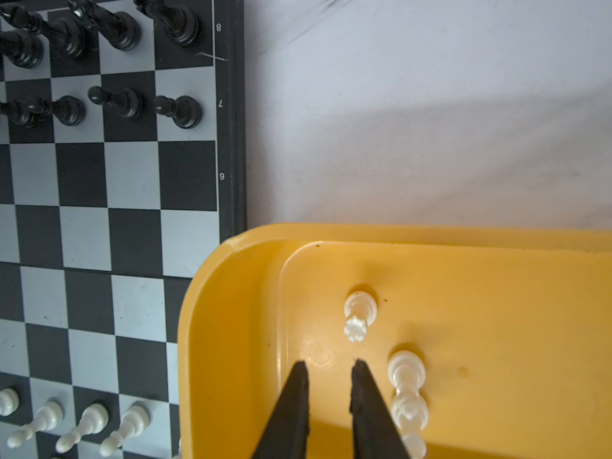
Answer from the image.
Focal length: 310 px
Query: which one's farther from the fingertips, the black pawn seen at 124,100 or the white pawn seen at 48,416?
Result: white pawn
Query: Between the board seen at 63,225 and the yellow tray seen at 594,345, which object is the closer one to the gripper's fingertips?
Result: yellow tray
